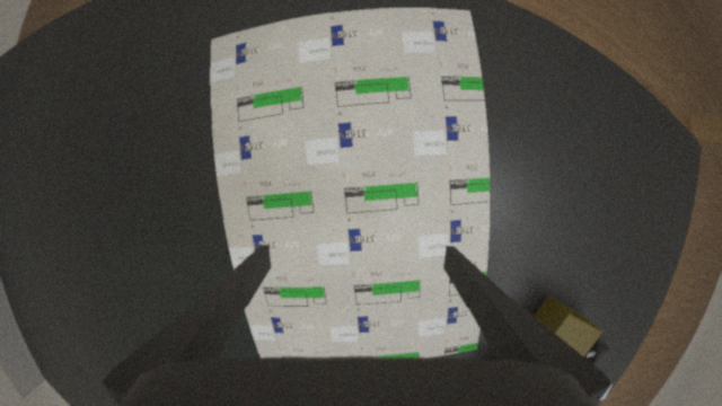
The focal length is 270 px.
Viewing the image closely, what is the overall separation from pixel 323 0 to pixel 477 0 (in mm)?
123

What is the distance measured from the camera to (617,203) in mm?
188

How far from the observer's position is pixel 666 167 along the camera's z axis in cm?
17.7

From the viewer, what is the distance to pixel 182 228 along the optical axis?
0.20 meters

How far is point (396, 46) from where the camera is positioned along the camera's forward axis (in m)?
0.17

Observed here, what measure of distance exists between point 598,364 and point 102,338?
69.9 centimetres

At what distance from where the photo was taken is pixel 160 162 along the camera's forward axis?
19.3cm

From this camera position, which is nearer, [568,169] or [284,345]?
[568,169]

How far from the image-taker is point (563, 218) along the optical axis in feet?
0.63

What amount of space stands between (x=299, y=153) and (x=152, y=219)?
160 mm

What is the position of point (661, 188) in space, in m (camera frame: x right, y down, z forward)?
(0.364, -0.017, 0.182)

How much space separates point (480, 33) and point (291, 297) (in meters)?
0.26

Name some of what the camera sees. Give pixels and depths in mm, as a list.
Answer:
- plug (598,354): 203 mm

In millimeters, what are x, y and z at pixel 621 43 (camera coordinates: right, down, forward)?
(1443, -886, 814)

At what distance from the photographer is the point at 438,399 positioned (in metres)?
0.01

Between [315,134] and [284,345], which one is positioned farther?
[284,345]

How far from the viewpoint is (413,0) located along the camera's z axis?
165 mm
